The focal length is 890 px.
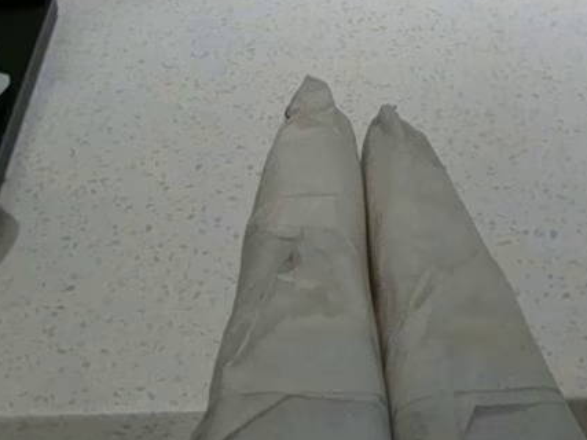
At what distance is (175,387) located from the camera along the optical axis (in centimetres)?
34.4

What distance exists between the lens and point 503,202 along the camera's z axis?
0.406m

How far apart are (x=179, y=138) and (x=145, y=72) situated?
61 mm

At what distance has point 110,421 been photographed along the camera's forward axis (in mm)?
340

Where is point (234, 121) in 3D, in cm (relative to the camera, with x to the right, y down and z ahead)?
(-3.0, -4.9, 44.8)

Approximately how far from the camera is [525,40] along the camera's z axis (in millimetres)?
494

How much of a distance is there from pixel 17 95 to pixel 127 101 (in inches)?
2.27

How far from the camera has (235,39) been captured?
0.501 m

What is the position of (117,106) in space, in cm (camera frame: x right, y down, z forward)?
(-9.2, -5.9, 46.2)

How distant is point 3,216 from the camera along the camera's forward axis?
41.3cm

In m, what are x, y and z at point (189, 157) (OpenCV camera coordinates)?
(-0.051, -0.030, 0.432)

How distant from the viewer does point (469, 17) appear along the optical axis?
513mm

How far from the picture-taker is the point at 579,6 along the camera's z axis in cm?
51.6

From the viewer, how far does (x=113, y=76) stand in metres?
0.481
